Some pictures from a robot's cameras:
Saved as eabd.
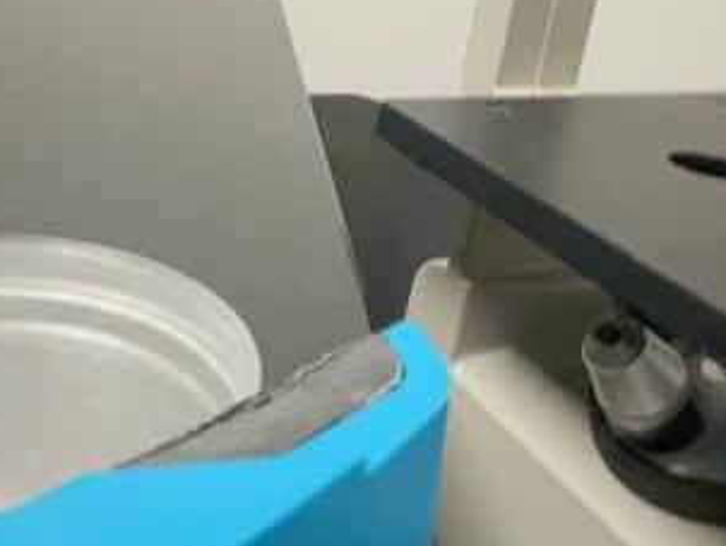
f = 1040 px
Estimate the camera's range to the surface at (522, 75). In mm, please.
about 391 mm

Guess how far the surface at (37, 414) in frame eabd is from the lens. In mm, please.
about 183 mm

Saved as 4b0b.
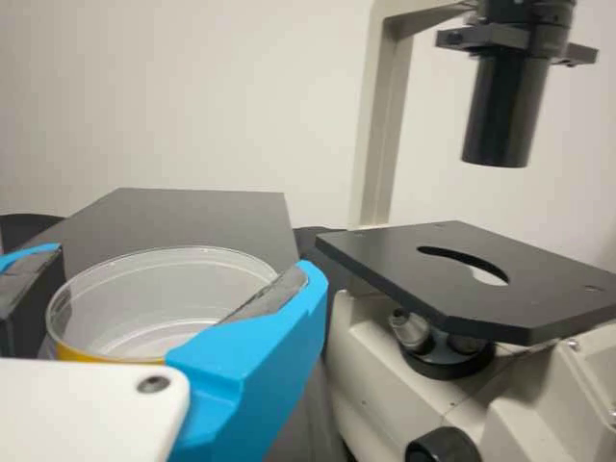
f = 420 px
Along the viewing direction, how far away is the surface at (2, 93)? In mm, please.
about 931 mm

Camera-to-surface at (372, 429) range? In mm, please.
about 368 mm

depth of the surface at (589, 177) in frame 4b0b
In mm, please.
about 1102 mm

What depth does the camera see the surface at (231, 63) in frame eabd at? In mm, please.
about 439 mm

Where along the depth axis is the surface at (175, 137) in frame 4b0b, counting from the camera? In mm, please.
about 990 mm

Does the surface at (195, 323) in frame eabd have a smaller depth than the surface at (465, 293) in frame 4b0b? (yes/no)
yes

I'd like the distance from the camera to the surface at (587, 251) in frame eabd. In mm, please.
about 252 mm

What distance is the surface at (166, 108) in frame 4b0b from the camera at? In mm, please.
about 969 mm

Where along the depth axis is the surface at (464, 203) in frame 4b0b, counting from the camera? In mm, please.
about 1103 mm

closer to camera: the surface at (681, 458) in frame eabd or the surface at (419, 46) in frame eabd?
the surface at (681, 458) in frame eabd

